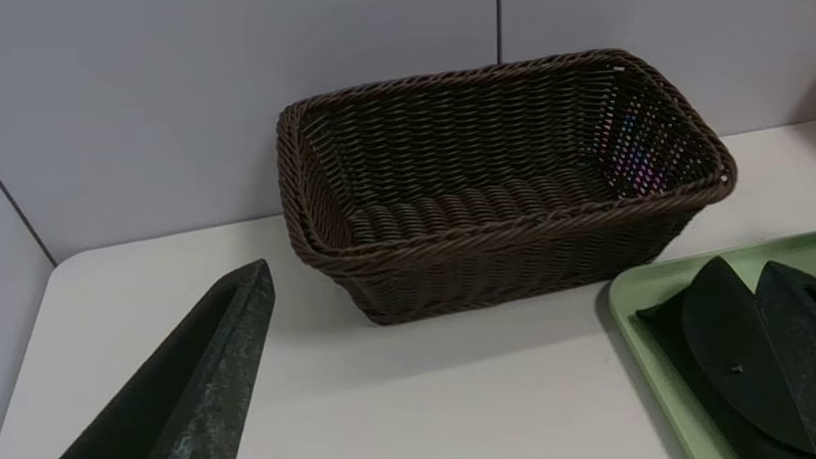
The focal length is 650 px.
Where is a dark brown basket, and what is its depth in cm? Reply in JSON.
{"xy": [487, 184], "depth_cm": 57.6}
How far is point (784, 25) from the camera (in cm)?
56.3
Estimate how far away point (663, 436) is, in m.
0.401
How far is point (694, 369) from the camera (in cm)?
40.6
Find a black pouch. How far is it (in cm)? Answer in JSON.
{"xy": [706, 330], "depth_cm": 41.4}
